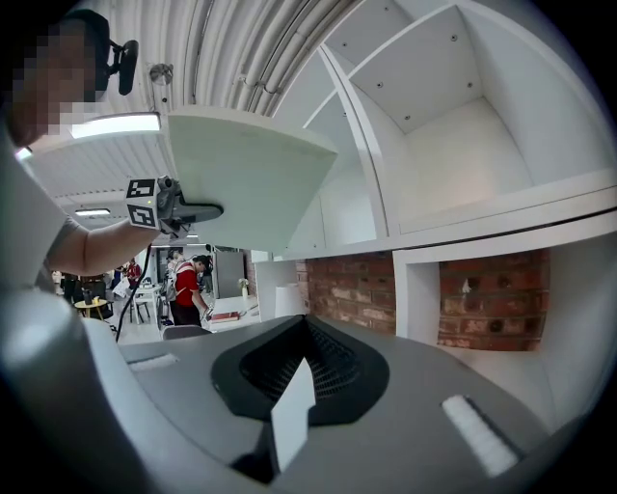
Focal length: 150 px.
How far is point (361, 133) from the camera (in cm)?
18.7
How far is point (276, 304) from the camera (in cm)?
68.8
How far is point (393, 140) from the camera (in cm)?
22.8
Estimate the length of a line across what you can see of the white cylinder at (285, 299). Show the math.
Real size ≈ 12.0 cm
Endpoints: (276, 301), (301, 298)
Apparent size = sqrt((301 - 276)^2 + (301 - 298)^2) = 25 px
